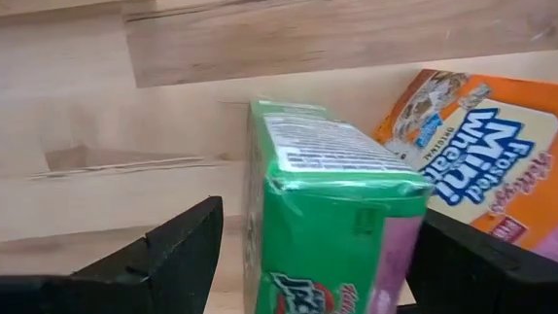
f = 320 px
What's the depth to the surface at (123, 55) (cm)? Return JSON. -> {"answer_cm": 17.5}
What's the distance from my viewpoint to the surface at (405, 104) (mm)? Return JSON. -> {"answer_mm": 184}
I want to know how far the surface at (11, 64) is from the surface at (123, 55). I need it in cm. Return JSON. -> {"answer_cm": 6.1}
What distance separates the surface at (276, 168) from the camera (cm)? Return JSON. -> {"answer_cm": 7.1}
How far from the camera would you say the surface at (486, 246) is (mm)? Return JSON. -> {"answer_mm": 69}
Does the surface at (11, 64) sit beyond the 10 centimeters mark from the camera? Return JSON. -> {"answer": true}
